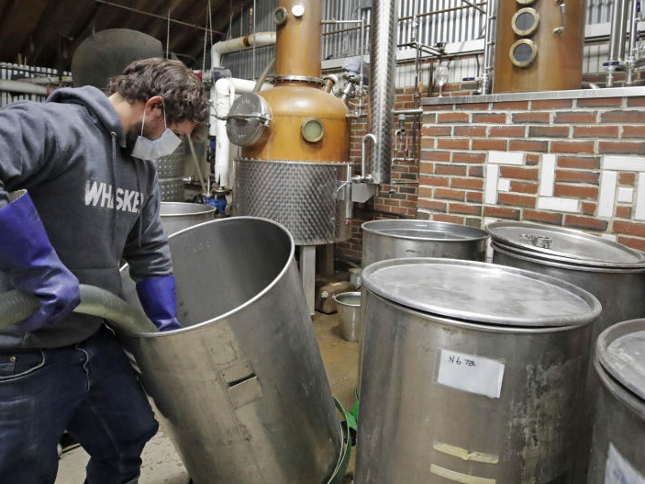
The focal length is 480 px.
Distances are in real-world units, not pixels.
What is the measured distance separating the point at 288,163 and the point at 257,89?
4.25ft

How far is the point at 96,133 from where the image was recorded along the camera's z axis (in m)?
1.21

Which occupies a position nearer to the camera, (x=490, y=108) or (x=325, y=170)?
(x=490, y=108)

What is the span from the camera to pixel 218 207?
491 cm

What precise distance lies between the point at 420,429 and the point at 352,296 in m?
2.61

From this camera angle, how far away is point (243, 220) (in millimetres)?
1816

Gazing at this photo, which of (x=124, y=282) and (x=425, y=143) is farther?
(x=425, y=143)

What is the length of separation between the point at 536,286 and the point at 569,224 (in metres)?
1.05

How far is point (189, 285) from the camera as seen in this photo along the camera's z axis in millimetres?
1914

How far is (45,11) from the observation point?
6517 mm

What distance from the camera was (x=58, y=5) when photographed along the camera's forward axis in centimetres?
642

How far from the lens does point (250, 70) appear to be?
6824 millimetres

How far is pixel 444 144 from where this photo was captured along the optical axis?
2.55 metres

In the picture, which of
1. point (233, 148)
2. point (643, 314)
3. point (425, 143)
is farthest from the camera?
point (233, 148)

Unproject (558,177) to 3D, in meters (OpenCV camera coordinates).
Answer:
(1.08, -0.30, 2.17)

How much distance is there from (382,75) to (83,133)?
2466mm

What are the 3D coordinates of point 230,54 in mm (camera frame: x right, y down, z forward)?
(-1390, -2841, 7190)

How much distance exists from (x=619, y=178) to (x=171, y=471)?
2.22m

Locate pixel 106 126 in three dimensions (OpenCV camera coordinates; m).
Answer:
(-0.55, -0.30, 1.22)

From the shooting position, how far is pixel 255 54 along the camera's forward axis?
6.68m

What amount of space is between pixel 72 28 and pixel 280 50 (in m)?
4.79

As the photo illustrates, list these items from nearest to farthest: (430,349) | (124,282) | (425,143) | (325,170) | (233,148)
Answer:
(430,349) < (124,282) < (425,143) < (325,170) < (233,148)

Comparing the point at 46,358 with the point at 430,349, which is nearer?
the point at 430,349
